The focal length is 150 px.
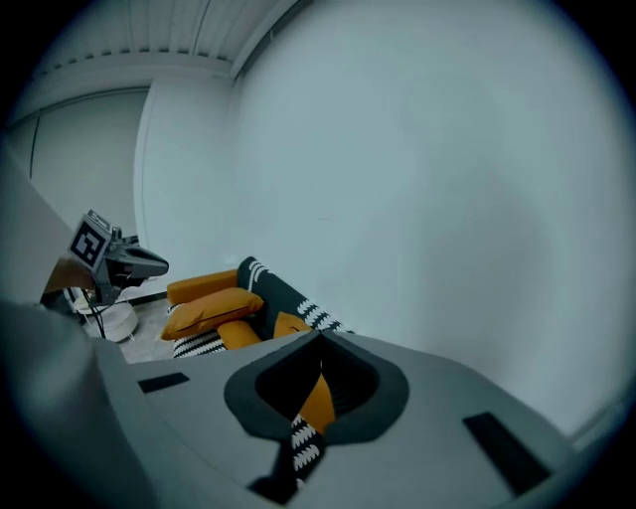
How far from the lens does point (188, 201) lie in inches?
49.34

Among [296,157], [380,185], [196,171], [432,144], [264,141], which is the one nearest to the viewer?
[432,144]

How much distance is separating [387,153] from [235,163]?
1.44m

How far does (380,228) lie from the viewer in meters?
0.37

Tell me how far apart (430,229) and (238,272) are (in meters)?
1.21

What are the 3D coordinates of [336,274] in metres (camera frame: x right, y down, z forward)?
(0.054, 0.067, 0.504)

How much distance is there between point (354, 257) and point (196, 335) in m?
0.87

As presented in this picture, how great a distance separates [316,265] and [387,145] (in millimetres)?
450

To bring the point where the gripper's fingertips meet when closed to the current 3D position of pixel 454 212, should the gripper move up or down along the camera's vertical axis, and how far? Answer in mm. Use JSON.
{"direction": "up", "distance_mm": 140}

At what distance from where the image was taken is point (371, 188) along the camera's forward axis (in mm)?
364

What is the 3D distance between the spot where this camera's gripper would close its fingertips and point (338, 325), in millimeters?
453

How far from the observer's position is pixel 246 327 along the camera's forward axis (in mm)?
639

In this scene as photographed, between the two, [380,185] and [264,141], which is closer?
[380,185]

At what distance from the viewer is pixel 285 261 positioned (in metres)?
0.73

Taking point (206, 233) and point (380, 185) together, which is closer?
point (380, 185)

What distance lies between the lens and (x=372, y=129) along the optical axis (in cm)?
32.1

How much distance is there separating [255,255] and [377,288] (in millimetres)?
883

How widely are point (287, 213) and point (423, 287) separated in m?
0.59

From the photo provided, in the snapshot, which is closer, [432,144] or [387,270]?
[432,144]

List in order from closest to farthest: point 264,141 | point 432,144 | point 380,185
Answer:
point 432,144, point 380,185, point 264,141

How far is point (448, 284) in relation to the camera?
0.26 metres

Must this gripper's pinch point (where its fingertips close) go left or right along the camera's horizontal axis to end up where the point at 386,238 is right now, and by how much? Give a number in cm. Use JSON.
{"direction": "right", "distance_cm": 17.3}

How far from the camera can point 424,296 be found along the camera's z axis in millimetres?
306

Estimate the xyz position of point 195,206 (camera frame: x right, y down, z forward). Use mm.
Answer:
(-1368, -535, 1315)

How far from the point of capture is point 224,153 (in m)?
1.33

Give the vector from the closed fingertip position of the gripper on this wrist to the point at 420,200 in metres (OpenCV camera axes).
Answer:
(0.227, -0.173, 0.176)

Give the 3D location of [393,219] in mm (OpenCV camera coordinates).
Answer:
(176, -87, 338)
